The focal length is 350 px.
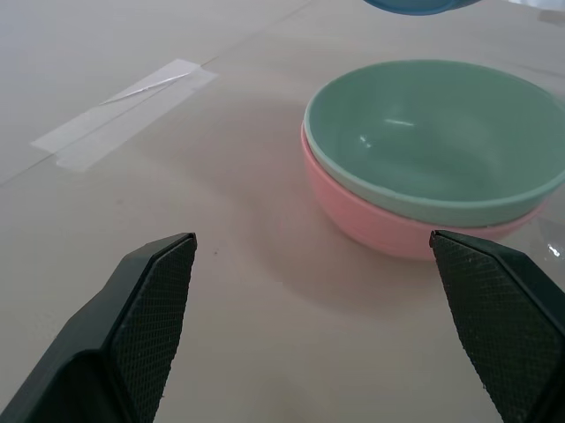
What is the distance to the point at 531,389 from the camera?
6.2 cm

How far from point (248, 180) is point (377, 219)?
11.5 cm

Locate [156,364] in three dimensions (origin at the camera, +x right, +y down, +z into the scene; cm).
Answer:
(-2.6, 3.1, 7.1)

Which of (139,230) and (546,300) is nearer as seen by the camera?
(546,300)

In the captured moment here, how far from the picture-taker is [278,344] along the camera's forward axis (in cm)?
17.0

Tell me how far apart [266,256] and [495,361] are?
0.144m

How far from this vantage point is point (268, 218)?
0.733ft

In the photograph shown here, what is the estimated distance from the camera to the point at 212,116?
0.303 meters

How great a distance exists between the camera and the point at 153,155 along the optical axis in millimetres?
267

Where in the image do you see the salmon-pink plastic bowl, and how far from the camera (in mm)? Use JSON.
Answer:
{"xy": [388, 227], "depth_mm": 159}

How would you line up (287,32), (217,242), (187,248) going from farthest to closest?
1. (287,32)
2. (217,242)
3. (187,248)

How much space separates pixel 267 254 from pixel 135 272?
5.42 inches

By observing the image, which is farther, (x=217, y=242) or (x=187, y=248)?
(x=217, y=242)

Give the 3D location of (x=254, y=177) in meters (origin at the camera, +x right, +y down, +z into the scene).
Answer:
(-0.020, -0.026, 0.250)

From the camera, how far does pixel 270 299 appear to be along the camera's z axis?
0.188 m

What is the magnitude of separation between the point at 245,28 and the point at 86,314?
17.89 inches

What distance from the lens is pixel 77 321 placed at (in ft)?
0.200

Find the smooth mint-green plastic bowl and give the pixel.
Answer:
[430,142]

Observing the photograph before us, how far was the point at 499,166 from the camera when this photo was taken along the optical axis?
8.29 inches
